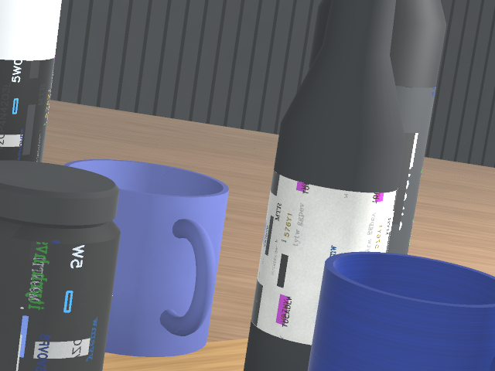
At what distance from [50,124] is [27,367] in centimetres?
88.3

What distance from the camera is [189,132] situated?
1525 mm

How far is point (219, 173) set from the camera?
131.2 centimetres

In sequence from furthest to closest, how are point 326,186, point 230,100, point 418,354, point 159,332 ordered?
point 230,100 > point 159,332 > point 326,186 > point 418,354

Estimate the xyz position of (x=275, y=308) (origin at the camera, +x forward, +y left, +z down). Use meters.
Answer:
(0.678, -0.013, 0.058)

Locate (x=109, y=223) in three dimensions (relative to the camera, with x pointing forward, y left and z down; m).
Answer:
(0.603, 0.058, 0.016)

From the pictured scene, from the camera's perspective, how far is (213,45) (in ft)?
11.685

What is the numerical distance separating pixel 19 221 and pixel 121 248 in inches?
6.50

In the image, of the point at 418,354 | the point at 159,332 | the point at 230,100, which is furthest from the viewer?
the point at 230,100

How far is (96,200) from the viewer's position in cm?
58.4

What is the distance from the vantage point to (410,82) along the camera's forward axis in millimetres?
816

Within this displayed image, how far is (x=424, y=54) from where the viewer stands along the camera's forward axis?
2.680ft

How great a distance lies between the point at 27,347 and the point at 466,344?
0.190m

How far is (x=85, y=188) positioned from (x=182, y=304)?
17.6cm

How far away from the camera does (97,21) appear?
3382mm

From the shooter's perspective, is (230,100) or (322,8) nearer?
(322,8)

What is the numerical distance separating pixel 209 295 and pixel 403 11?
0.207 metres

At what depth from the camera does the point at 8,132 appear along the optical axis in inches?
25.10

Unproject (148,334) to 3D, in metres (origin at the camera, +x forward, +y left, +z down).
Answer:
(0.747, 0.052, 0.077)

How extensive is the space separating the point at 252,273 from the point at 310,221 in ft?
0.986

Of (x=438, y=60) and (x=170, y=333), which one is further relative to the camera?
(x=438, y=60)

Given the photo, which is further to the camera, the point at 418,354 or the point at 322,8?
the point at 322,8

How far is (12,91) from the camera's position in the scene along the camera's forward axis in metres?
0.634
